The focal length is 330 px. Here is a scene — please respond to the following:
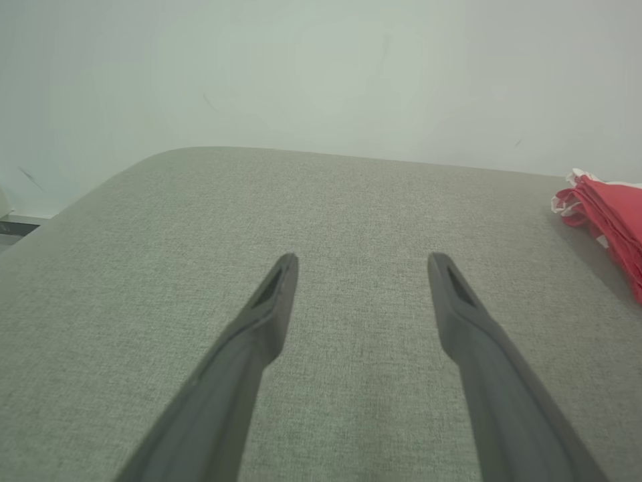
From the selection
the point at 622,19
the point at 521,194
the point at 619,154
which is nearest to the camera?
the point at 521,194

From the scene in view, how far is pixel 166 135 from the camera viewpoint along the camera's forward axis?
26.44 inches

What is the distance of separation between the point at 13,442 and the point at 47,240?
0.196 metres

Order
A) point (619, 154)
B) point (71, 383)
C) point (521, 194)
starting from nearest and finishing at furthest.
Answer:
point (71, 383)
point (521, 194)
point (619, 154)

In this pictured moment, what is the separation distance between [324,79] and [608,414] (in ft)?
1.908

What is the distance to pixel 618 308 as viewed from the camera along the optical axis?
20.5cm

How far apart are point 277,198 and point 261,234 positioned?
63 mm

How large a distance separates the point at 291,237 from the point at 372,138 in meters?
0.402

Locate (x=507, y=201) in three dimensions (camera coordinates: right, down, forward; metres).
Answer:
(0.202, -0.044, 0.330)

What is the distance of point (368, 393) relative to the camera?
175 millimetres

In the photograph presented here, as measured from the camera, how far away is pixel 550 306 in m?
0.210

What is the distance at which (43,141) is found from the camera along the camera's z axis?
0.719m

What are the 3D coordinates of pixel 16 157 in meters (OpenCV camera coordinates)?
(-0.655, -0.179, 0.751)

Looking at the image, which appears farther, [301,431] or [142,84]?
[142,84]

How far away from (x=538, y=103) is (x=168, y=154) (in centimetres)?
60.0

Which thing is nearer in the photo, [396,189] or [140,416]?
[140,416]

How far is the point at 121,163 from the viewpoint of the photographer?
2.357ft

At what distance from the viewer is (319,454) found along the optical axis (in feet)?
0.506

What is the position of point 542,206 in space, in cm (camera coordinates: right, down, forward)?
(23.6, -3.8, 32.0)

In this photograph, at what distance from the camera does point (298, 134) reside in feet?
2.061

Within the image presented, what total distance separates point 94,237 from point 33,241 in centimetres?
6.0

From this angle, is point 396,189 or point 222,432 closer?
point 222,432

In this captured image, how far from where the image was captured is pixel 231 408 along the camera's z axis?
0.211 ft
